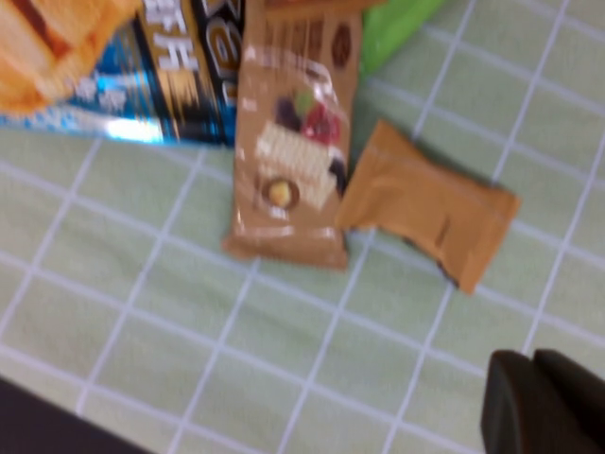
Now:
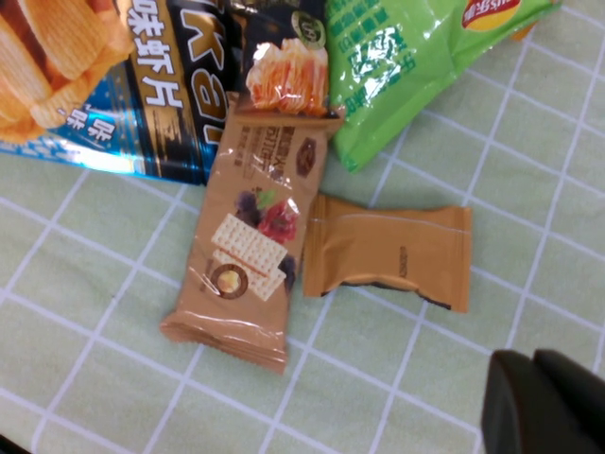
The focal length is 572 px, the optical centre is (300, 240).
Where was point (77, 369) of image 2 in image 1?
[112, 341]
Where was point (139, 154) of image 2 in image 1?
[155, 118]
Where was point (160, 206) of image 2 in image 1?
[180, 173]
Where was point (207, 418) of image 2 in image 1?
[241, 384]
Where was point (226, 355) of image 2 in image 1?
[256, 322]
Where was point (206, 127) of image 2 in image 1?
[225, 84]
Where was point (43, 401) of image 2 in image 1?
[83, 373]
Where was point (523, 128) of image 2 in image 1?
[572, 59]
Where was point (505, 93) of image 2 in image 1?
[554, 22]
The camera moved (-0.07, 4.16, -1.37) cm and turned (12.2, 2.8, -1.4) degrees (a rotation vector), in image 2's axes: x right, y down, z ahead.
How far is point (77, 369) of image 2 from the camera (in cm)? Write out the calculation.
Match in image 1: (112, 341)
Lens distortion: small
Corrected for the turn = (112, 341) rotated by (-12.2, -2.8, 1.4) degrees = (63, 471)
Disparity in y = 471 - 369 = 102 px
Pixels from centre = 471 - 240 = 231 px
Depth = (focal length * move down - pixels from centre * move ahead) / disparity = (572 * 4.16 - 231 * (-1.37)) / 102 = (2379.52 - (-316.47)) / 102 = 2695.99 / 102 = 26.4 cm
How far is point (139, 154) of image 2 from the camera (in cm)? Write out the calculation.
Match in image 1: (155, 118)
Lens distortion: small
Corrected for the turn = (155, 118) rotated by (-12.2, -2.8, 1.4) degrees = (130, 237)
Disparity in y = 237 - 154 = 83 px
Pixels from centre = 237 - 240 = -3 px
Depth = (focal length * move down - pixels from centre * move ahead) / disparity = (572 * 4.16 - (-3) * (-1.37)) / 83 = (2379.52 - 4.11) / 83 = 2375.41 / 83 = 28.6 cm
